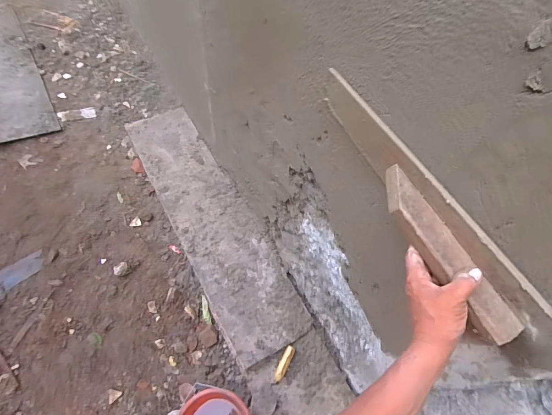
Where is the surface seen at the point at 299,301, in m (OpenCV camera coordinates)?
(0.089, 0.364, 1.326)

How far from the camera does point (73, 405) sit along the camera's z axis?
1.176 meters

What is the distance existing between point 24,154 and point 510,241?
74.49 inches

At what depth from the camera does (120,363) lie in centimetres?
127.1

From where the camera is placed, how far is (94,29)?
209.3 centimetres

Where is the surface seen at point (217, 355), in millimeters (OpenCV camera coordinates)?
(-218, 551, 1283)

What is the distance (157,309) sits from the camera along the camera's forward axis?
135.2 centimetres

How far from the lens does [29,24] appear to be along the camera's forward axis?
209.8 cm

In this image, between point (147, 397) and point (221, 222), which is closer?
point (147, 397)

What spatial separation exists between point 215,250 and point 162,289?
0.259 m

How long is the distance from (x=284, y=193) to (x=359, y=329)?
46.4 centimetres

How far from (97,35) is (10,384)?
1885 mm

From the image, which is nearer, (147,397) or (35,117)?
(147,397)

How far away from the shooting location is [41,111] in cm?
174.3

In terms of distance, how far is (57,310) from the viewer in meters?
1.304

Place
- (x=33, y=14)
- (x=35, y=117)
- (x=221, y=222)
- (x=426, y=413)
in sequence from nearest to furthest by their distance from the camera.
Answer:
(x=426, y=413), (x=221, y=222), (x=35, y=117), (x=33, y=14)

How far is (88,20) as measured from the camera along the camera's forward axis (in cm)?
210.7

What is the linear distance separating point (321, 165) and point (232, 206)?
2.675 feet

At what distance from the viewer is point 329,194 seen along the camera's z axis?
794 millimetres

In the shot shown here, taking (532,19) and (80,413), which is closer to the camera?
(532,19)

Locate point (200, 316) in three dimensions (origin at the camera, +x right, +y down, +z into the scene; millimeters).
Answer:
(-295, 425, 1334)

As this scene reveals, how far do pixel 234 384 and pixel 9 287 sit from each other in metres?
0.940

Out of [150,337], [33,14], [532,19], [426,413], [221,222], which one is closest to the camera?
[532,19]
